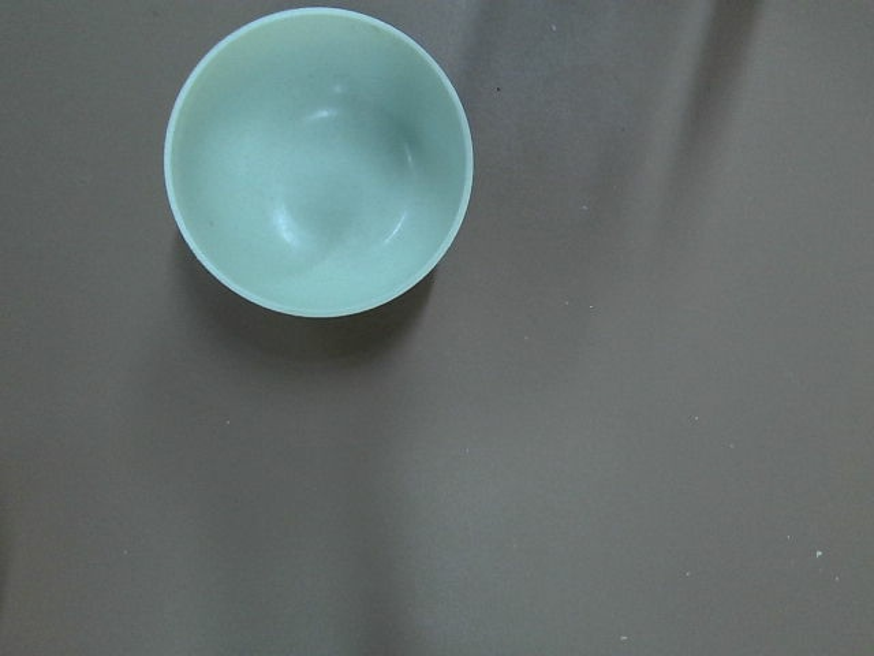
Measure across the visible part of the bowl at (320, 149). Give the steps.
True span ≈ 13.4 cm
Edge pixels: (164, 162), (471, 162)
Span in the image = 471 - 164 = 307 px
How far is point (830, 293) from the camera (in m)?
0.340
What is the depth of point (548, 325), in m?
0.337
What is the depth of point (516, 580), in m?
0.338
